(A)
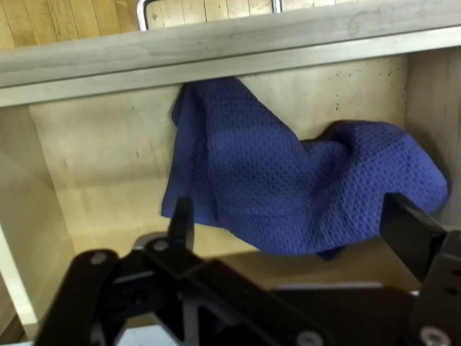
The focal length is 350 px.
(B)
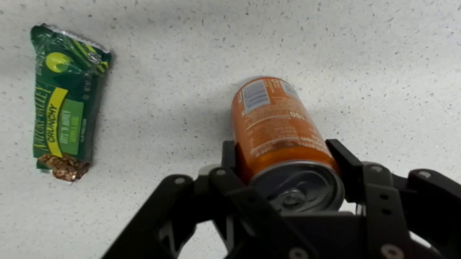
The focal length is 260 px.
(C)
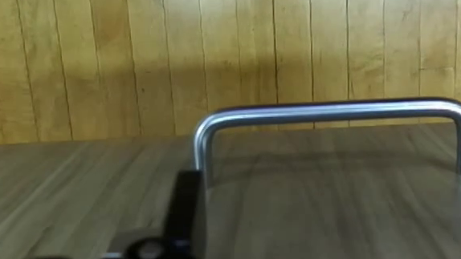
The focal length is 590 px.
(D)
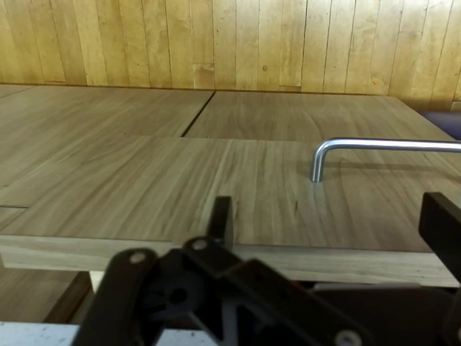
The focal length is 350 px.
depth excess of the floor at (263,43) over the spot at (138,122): 282 millimeters
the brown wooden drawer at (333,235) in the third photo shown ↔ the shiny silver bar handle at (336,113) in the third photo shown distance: 54 millimeters
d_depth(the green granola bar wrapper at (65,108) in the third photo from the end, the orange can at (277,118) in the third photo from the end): 38 millimeters
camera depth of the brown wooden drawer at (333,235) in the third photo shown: 180 millimeters
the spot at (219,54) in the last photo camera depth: 936 millimeters
